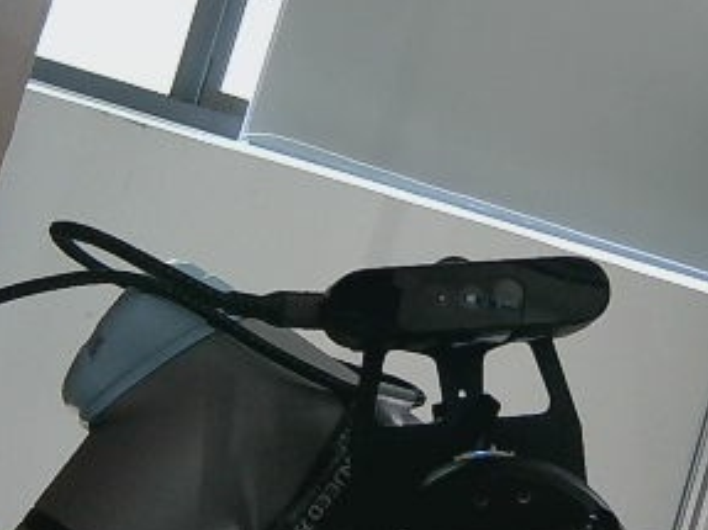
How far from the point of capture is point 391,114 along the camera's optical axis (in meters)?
2.547

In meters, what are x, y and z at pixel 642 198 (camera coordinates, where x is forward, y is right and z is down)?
(2.589, 0.660, -0.152)

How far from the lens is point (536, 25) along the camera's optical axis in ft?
8.345

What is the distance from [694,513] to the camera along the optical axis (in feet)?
4.531

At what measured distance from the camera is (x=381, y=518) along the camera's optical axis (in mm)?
337

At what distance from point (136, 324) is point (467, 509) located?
0.170 metres

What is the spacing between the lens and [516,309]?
362mm

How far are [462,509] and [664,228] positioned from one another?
2377 mm

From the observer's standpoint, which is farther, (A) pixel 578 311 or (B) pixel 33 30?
(B) pixel 33 30

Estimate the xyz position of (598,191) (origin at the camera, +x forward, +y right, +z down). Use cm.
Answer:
(258.1, 55.6, -16.8)

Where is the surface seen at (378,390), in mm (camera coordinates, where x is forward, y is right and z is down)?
(376, 8, 41)

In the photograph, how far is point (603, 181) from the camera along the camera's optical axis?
258.0cm

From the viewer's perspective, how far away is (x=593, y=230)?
2.589 m

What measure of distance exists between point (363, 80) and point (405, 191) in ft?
0.869

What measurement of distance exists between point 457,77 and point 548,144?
10.09 inches

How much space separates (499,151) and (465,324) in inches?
88.21

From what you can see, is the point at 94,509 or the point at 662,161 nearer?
the point at 94,509

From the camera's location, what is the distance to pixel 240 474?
1.407 feet

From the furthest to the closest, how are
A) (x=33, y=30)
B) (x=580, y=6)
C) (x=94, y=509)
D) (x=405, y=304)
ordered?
1. (x=580, y=6)
2. (x=33, y=30)
3. (x=94, y=509)
4. (x=405, y=304)

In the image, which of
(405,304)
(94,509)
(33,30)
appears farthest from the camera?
(33,30)

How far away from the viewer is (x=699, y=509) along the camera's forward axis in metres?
1.381

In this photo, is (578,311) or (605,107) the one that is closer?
(578,311)

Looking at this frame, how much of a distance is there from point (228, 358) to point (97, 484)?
64mm
